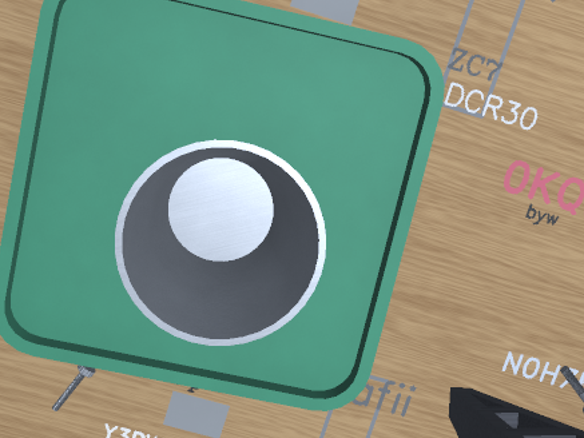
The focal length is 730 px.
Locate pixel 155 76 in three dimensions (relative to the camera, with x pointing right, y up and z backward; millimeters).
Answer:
(-70, 73, -369)

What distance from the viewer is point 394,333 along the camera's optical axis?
412mm

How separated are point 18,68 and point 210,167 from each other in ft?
0.364

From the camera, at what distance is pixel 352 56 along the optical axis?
1.237 feet

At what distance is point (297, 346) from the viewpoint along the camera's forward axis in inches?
15.92

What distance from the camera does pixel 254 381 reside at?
0.403 m

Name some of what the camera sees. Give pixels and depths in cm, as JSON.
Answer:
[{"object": "bolt", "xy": [74, 385], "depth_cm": 39.3}, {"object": "tray", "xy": [181, 87], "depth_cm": 37.2}, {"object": "cup", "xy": [219, 242], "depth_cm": 38.5}]

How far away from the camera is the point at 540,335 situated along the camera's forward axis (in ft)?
1.378

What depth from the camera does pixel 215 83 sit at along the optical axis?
373 millimetres

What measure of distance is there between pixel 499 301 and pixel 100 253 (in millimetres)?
221

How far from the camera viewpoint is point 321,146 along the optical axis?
0.384 meters

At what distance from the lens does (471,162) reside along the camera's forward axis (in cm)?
39.7

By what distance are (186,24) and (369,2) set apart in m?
0.095

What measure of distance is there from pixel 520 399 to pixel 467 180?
5.21 inches

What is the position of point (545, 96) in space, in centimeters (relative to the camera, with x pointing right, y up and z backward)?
(13.4, 6.5, -39.4)
